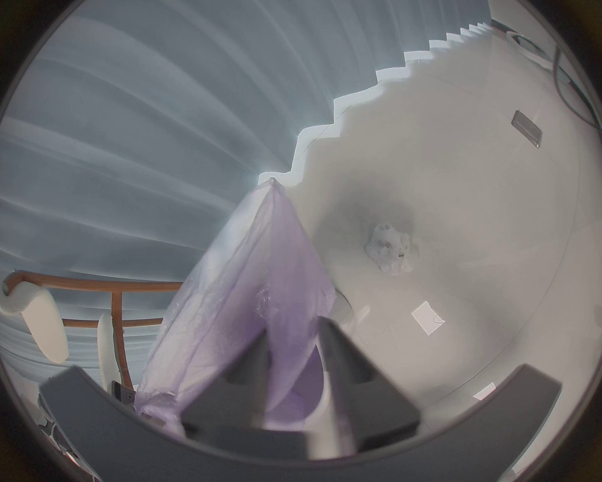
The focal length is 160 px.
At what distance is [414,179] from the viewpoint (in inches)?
13.39

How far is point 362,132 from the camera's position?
429 millimetres

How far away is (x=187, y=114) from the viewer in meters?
0.25

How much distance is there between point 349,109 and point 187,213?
64.7 cm

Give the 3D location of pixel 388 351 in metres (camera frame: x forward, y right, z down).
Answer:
(0.287, 0.193, 0.242)

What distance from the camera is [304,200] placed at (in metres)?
0.47

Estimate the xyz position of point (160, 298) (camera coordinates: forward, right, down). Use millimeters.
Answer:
(520, -582, 238)

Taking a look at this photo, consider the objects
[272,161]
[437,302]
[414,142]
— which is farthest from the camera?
[272,161]

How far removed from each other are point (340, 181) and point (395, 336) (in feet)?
1.35

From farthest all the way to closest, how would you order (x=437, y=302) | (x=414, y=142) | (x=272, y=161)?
(x=272, y=161) > (x=414, y=142) > (x=437, y=302)

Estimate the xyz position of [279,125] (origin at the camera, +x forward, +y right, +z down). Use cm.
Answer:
(41.6, -6.2, -34.3)

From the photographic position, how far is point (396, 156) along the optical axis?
0.37 meters

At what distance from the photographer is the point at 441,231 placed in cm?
29.1

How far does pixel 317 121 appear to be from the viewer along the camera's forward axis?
0.47 metres

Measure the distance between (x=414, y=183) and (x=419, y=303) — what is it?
0.930 feet

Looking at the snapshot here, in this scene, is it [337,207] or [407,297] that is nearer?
[407,297]

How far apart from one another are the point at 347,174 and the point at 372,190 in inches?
3.37

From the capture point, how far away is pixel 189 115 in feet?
0.84

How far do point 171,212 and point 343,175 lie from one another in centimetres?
49.9

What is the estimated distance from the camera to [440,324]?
0.25 metres

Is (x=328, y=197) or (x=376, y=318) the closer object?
(x=376, y=318)

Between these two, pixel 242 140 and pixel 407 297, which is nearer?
pixel 407 297

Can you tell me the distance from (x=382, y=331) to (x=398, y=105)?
0.68m
